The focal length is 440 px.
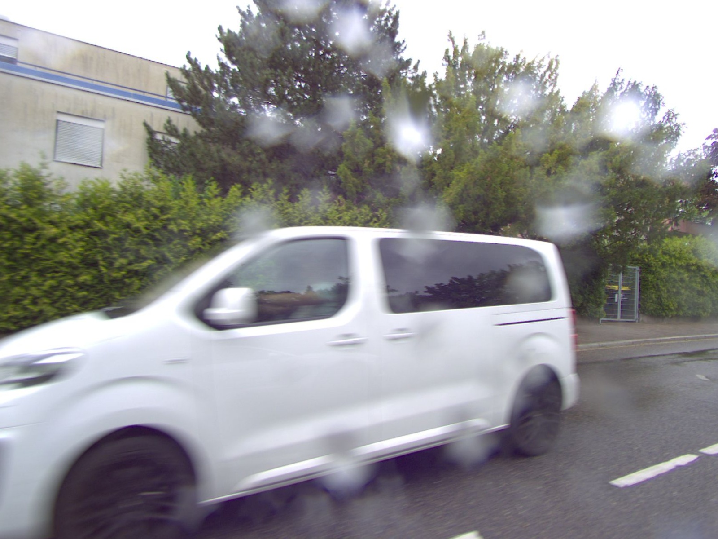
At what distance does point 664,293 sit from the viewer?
1810cm

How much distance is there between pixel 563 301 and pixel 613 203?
402 inches

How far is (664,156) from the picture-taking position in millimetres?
11882

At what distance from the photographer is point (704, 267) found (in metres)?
19.1

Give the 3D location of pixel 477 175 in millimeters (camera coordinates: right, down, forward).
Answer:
(2709, -2075, 10254)

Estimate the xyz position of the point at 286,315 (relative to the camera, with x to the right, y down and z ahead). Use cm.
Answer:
(-46, 28, 278)

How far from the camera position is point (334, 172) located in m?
12.8

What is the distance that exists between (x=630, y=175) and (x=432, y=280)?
1109 cm

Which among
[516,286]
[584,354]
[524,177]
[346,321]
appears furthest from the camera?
[524,177]

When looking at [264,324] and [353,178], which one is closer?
[264,324]

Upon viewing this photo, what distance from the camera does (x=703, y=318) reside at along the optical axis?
61.3 ft

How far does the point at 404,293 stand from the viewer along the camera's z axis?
3.35 metres

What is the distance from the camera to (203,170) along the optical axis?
12526 mm

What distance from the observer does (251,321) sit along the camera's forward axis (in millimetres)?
2679

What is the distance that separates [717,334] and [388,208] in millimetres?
10857

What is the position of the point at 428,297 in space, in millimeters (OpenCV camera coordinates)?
(527, 202, 3395)

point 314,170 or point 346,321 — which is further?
point 314,170

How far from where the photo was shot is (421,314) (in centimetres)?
333

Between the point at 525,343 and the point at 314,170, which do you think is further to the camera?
the point at 314,170

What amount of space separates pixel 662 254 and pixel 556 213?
269 inches

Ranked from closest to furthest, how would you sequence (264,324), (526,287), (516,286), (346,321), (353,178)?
(264,324) < (346,321) < (516,286) < (526,287) < (353,178)

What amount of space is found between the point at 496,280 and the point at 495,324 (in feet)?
1.15

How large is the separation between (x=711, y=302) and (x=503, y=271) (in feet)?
69.3
